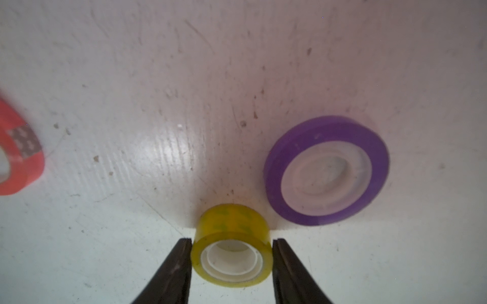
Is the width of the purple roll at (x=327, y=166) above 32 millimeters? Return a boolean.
true
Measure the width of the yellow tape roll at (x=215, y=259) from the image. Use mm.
~40 millimeters
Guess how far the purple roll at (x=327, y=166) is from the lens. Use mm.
~84 millimeters
